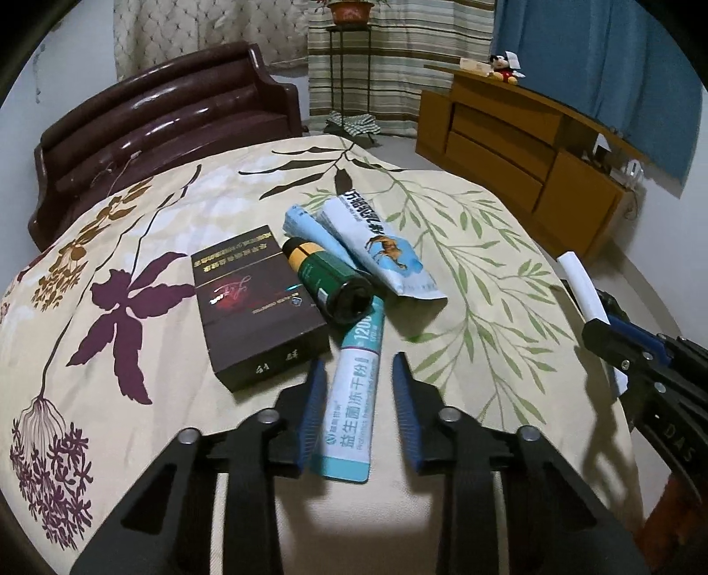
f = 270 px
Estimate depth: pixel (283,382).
12 centimetres
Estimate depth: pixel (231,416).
11 centimetres
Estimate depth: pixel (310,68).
158 centimetres
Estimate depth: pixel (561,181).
85 centimetres
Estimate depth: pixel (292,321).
12 centimetres
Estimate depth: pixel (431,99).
131 centimetres
